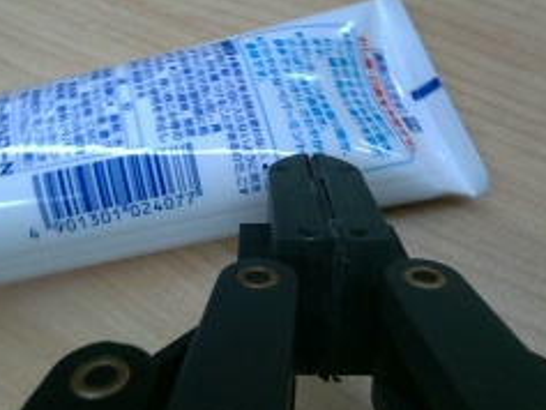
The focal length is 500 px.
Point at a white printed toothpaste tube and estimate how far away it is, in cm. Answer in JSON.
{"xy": [93, 169], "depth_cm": 11.1}
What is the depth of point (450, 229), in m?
0.120
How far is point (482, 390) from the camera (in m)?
0.051
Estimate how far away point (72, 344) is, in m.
0.116
